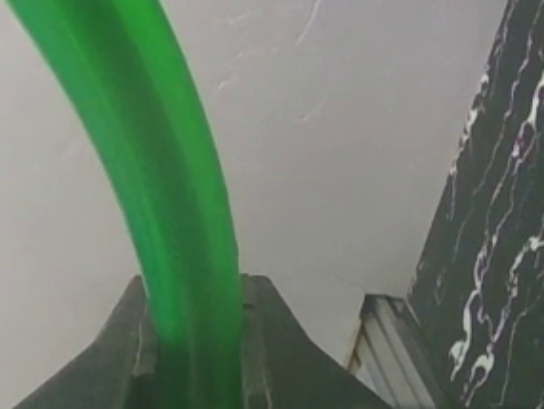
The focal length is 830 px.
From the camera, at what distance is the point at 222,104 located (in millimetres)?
745

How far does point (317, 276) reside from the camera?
2.746 ft

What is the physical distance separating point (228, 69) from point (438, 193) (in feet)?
0.796

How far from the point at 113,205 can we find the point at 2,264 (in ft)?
0.402

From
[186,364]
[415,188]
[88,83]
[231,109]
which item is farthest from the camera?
[415,188]

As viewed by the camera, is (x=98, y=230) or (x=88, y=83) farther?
(x=98, y=230)

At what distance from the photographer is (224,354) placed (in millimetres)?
108

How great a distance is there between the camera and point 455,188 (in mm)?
722

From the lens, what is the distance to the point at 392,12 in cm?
73.4

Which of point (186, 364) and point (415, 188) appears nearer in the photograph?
point (186, 364)

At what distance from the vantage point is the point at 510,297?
1.996ft

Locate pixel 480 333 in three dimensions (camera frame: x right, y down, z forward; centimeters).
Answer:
(15.6, 9.7, 63.9)

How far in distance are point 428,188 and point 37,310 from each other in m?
0.400

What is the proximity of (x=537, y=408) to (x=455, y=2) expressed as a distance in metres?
0.361

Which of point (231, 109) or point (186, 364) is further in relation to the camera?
point (231, 109)

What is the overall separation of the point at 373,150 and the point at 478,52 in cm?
12.8

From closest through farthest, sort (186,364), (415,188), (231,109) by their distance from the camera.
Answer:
1. (186,364)
2. (231,109)
3. (415,188)

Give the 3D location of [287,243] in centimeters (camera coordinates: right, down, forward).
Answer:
(1.3, 3.8, 81.6)

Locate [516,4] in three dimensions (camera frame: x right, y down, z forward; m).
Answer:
(0.193, -0.159, 0.669)

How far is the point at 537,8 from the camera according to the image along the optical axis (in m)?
0.637

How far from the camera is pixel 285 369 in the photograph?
0.317 ft

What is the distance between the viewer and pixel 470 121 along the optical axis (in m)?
0.716

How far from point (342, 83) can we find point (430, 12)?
0.323ft
